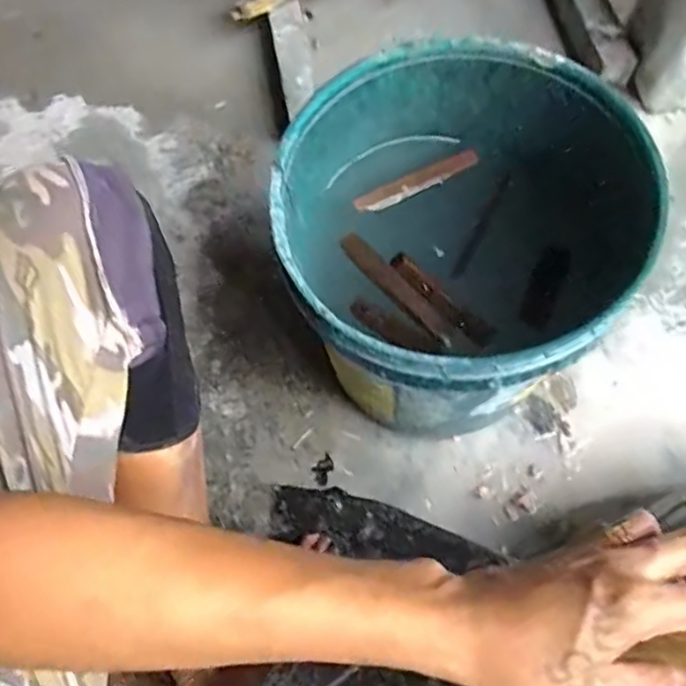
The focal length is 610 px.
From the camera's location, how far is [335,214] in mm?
600

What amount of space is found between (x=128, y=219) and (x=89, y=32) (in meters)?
0.802

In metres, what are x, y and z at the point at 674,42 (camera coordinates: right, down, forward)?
(0.427, -0.386, 0.786)

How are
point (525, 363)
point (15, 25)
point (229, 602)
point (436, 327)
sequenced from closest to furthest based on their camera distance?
1. point (229, 602)
2. point (525, 363)
3. point (436, 327)
4. point (15, 25)

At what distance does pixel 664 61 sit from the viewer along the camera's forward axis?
32.09 inches

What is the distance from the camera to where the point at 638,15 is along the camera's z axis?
860 millimetres

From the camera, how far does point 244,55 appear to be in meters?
0.963

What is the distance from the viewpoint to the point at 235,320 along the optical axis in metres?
0.784

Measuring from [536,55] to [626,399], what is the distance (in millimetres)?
423

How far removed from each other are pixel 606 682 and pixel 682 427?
523 millimetres

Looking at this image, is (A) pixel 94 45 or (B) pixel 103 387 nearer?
(B) pixel 103 387

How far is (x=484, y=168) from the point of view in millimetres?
620

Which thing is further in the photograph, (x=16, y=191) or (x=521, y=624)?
(x=16, y=191)

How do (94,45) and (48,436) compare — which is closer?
(48,436)

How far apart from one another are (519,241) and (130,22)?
79.7 centimetres

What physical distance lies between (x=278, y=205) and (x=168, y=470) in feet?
0.733

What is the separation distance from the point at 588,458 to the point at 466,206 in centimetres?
33.1

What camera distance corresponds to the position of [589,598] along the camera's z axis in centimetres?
28.7

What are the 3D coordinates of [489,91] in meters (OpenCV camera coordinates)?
(0.137, -0.236, 0.573)

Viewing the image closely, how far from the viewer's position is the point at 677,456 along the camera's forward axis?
0.712 metres

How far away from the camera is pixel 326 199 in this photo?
594mm

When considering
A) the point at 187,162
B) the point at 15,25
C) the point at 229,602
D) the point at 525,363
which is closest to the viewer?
the point at 229,602

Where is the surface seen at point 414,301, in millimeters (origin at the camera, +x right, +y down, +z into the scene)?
(70, -40, 593)
